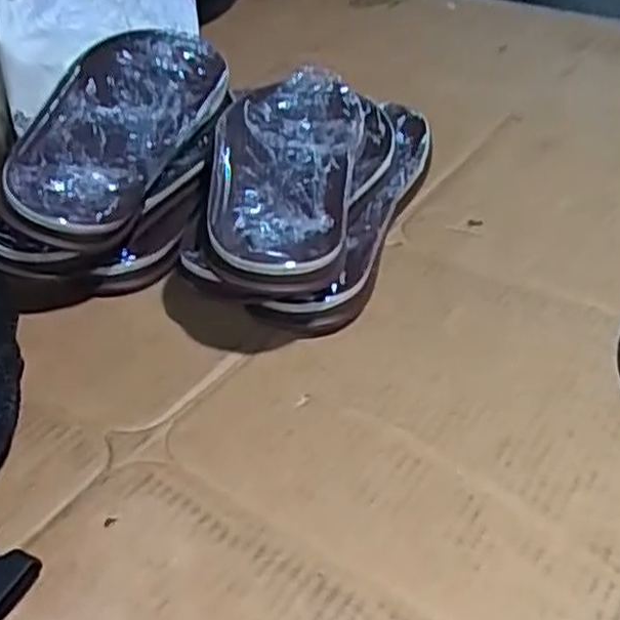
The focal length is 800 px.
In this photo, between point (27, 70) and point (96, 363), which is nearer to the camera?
point (96, 363)

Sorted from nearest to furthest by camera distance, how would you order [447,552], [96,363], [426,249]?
[447,552] < [96,363] < [426,249]

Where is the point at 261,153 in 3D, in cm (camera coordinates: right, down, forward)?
(-3.1, -10.1, 51.6)

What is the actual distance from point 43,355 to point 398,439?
20.3cm

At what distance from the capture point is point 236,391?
1.436 feet

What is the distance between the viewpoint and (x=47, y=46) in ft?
2.001

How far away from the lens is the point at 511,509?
0.369m

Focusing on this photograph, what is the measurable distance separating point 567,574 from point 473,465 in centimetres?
7.0

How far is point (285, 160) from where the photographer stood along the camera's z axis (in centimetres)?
51.3

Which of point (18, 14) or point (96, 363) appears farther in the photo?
point (18, 14)

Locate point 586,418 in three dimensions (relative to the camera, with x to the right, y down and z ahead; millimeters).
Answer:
(143, 56, 416)

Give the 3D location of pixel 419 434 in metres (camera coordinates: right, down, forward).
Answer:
(0.056, 0.063, 0.407)

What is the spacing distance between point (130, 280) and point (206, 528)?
191 mm

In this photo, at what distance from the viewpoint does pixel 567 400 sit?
42.7cm

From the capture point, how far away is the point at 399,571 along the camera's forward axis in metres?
0.341

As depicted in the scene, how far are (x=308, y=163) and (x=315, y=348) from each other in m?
0.119

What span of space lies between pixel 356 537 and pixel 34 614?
139 millimetres

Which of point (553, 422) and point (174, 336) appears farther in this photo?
point (174, 336)

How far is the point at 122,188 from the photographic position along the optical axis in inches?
18.90

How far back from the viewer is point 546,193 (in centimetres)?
60.1

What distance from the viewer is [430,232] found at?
559mm

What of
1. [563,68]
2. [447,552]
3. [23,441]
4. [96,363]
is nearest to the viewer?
[447,552]

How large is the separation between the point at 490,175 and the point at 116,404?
13.45 inches
